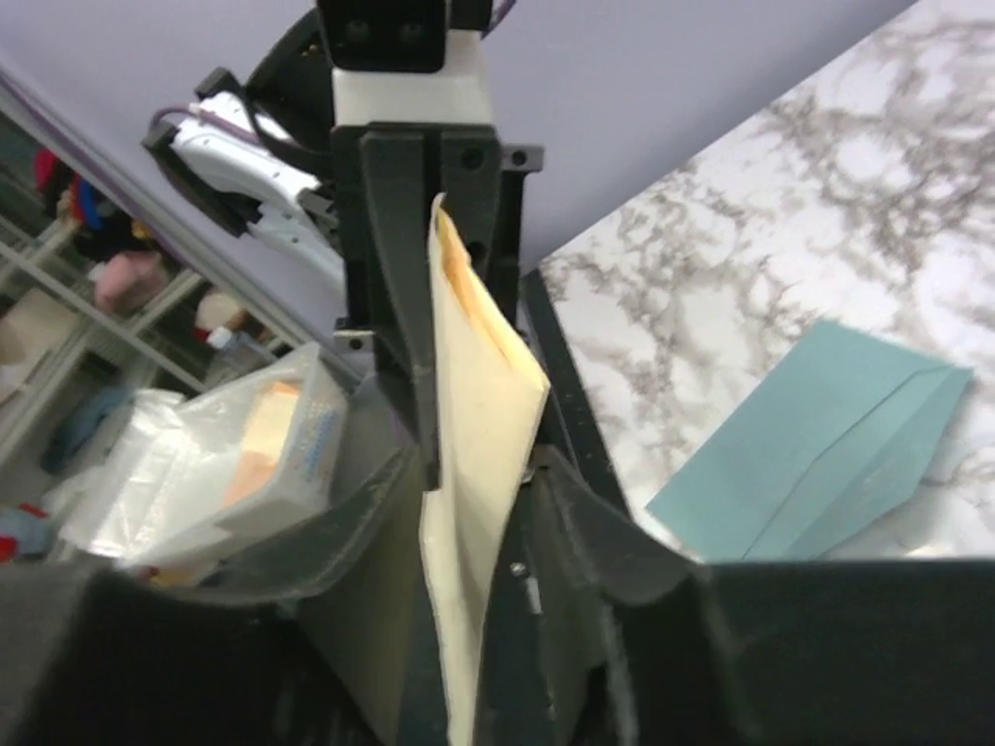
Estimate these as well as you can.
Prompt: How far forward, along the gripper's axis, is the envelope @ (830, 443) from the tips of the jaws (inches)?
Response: 6.5

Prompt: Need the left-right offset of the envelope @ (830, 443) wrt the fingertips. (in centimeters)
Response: right 24.9

